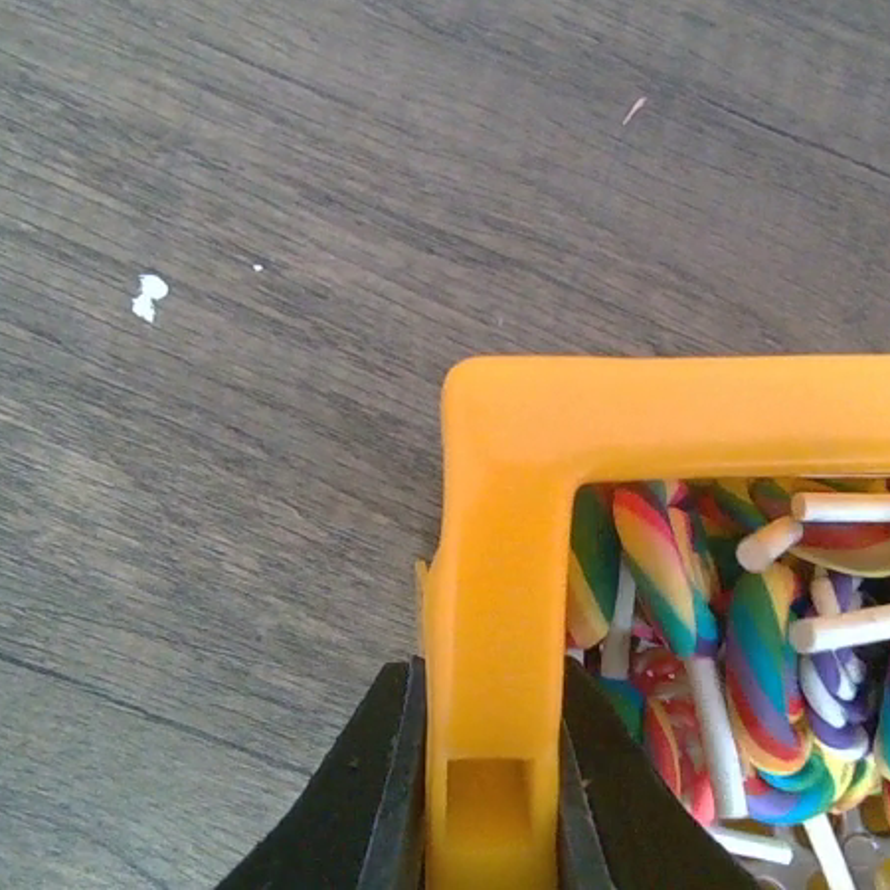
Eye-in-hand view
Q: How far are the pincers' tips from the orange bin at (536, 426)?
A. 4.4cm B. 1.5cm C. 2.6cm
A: A.
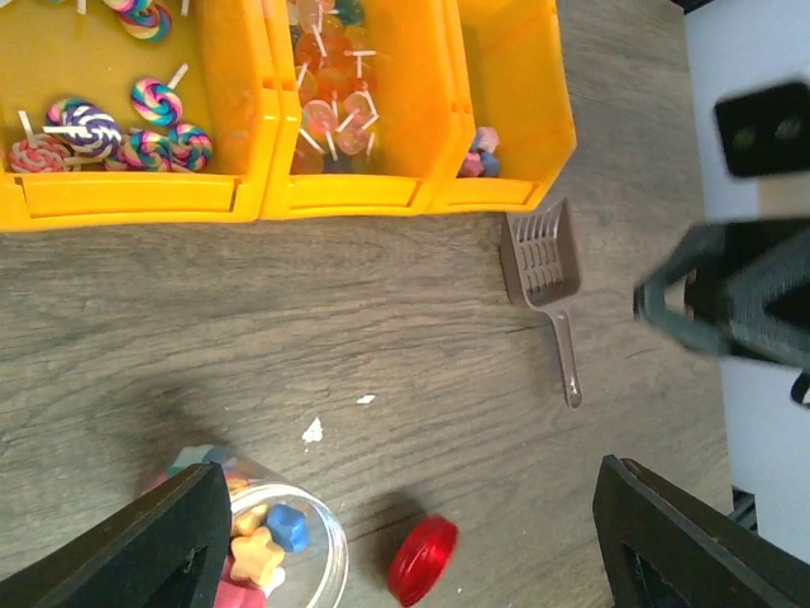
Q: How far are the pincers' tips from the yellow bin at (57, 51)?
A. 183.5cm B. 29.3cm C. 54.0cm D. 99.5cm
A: B.
